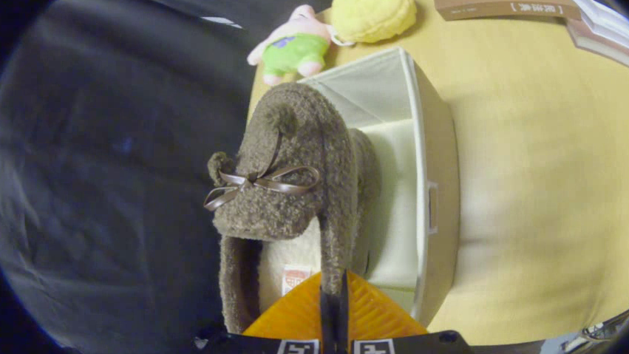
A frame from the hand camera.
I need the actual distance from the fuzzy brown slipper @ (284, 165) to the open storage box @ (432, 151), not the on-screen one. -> approx. 10.5 centimeters
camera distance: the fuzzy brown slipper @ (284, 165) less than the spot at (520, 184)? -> yes
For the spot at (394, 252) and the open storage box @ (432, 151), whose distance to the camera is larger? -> the spot at (394, 252)
